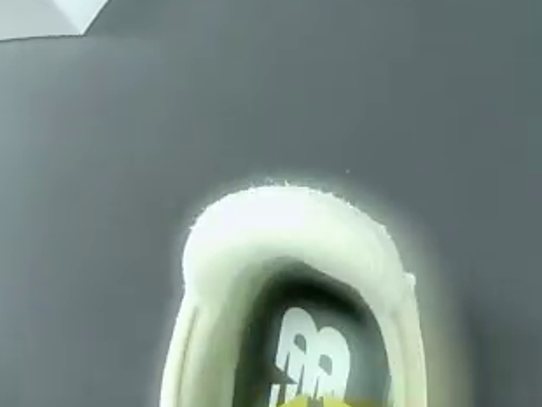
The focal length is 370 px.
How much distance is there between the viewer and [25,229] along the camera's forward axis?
0.712 feet

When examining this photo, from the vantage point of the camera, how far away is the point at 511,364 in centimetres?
14.7

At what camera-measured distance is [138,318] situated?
0.186 m

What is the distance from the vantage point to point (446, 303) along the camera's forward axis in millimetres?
161

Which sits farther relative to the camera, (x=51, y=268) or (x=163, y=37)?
(x=163, y=37)

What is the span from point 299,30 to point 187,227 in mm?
138

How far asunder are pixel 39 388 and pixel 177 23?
26.3cm

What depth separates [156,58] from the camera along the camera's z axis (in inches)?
9.04

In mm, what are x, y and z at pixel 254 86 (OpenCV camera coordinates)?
(-11, -69, 209)

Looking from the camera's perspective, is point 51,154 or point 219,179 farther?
point 51,154

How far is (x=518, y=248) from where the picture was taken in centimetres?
16.1

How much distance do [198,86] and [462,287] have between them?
0.187 meters

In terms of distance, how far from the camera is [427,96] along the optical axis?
191 mm

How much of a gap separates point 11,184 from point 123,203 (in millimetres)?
116

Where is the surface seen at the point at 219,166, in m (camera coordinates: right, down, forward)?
(-0.028, -0.020, 0.199)

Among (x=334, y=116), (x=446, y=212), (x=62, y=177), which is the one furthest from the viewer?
(x=62, y=177)

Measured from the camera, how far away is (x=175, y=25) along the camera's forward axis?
9.26 inches

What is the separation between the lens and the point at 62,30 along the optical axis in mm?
252

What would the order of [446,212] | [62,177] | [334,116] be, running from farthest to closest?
[62,177] → [334,116] → [446,212]

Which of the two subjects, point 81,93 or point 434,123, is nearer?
point 434,123

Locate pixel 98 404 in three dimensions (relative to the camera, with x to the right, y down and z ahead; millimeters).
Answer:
(-107, 112, 178)

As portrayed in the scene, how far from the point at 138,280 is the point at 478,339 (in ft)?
0.598
